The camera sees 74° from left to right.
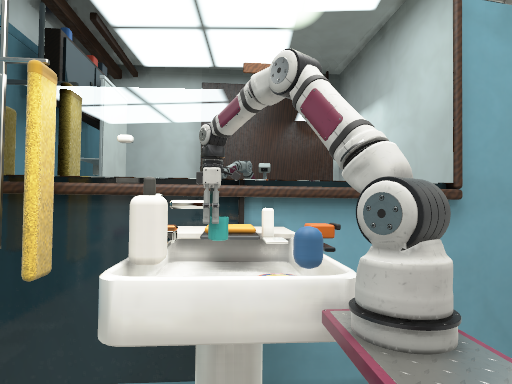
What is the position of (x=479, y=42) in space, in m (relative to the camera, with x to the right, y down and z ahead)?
(1.325, -0.886, 2.013)

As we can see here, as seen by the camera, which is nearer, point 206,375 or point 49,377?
point 206,375

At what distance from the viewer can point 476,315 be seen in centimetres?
196.9

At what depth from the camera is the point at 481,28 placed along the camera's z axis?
201.6cm

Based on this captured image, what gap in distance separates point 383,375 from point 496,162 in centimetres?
206.2

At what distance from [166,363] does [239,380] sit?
0.94 m

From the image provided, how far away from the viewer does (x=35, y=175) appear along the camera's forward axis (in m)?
1.50

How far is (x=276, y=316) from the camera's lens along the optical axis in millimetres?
711

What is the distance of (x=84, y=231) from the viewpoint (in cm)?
178.4

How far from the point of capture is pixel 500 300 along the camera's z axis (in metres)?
1.98

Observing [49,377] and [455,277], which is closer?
[49,377]

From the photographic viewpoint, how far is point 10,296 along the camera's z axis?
5.723 feet

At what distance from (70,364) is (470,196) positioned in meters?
2.39

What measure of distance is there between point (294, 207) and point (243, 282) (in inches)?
47.81

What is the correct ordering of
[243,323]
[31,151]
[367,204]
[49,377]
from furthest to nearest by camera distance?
[49,377]
[31,151]
[243,323]
[367,204]

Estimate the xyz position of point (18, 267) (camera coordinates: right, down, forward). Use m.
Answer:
(-1.225, 0.390, 1.751)

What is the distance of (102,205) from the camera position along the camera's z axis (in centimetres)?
179.5

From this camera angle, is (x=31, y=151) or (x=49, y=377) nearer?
(x=31, y=151)

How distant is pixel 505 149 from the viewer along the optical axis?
79.13 inches

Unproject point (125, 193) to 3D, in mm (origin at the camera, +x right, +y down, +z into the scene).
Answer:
(-667, 8, 1735)

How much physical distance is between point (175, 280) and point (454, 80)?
6.380 ft

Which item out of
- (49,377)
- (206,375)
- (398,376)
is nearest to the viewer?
(398,376)

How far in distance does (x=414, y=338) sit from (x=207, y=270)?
96.2 centimetres
